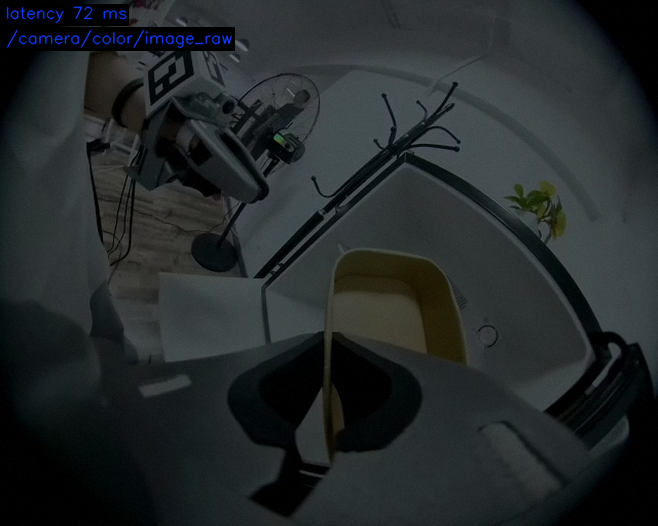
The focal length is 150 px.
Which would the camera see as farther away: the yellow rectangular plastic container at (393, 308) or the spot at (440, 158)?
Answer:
spot at (440, 158)
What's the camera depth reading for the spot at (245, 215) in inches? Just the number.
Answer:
54.9
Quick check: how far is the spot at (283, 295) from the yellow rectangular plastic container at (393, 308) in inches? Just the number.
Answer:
12.5
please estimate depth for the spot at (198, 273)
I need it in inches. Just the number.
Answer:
37.6
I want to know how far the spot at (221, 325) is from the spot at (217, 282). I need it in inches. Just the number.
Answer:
4.3
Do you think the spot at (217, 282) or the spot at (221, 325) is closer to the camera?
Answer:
spot at (221, 325)
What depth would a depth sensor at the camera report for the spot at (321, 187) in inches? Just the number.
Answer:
36.3
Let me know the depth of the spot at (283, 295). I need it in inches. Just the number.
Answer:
15.5
